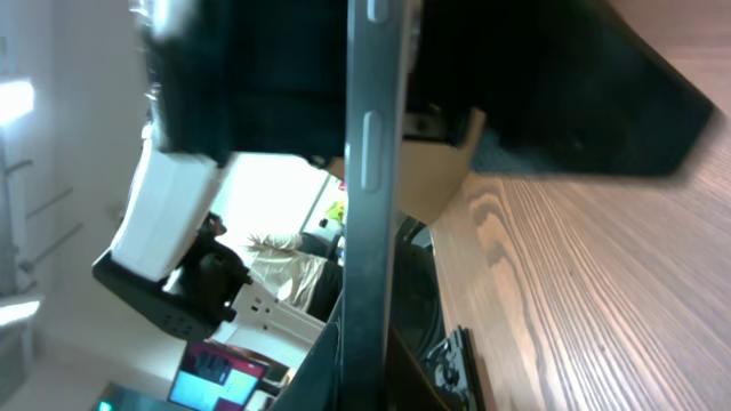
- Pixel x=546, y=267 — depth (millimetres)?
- approximately 499 mm
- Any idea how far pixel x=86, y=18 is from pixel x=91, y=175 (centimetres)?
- approximately 110.3 cm
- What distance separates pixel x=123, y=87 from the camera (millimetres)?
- approximately 2538 mm
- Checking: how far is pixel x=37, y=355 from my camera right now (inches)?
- approximately 128.6 in
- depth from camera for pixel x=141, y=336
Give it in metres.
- approximately 3.292 m
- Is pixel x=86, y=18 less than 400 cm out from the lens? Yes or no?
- yes
